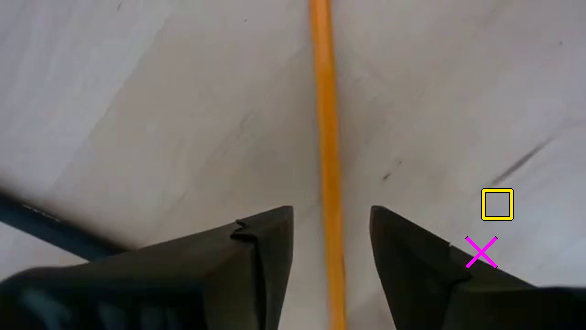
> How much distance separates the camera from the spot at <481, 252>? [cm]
13.4
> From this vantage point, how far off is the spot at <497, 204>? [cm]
12.9
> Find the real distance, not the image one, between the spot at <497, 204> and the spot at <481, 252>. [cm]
2.3
